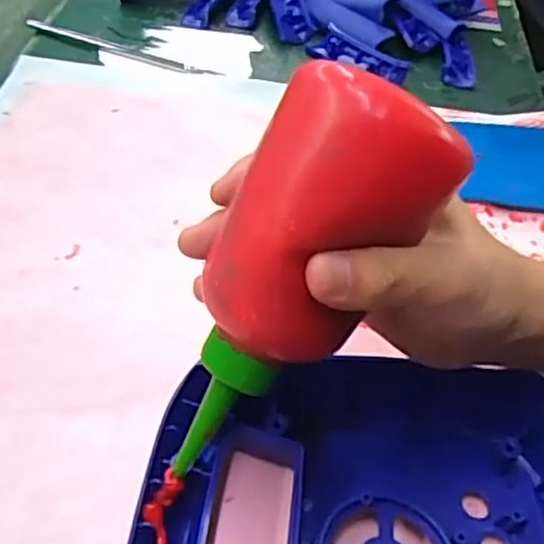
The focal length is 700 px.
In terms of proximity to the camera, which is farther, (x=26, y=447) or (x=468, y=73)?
(x=468, y=73)

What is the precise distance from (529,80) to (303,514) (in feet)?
1.41

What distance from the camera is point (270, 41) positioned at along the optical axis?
57.9 cm

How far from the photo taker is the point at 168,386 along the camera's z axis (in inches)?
13.29

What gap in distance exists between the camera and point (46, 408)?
1.069ft

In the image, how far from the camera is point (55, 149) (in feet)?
1.50

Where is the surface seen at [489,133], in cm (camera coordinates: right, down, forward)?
(15.5, -10.0, 50.2)

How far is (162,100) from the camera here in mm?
503

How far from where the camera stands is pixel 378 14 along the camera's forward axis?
1.892ft

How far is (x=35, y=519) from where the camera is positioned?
293mm

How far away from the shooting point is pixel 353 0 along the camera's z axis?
1.934 ft

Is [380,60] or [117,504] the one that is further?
[380,60]

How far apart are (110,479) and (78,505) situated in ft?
0.06

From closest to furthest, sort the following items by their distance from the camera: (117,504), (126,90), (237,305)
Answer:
(237,305) → (117,504) → (126,90)

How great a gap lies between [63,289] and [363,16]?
0.35 m

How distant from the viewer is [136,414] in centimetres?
32.7

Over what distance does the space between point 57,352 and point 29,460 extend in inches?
2.21

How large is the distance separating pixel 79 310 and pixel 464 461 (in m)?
0.20

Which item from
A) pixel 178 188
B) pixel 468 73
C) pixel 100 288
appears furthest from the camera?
pixel 468 73

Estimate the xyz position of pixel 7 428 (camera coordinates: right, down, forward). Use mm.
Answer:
(-121, 71, 318)

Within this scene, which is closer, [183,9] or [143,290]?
[143,290]

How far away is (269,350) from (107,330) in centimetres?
14.6

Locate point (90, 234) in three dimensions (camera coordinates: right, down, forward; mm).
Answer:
(-108, -22, 407)
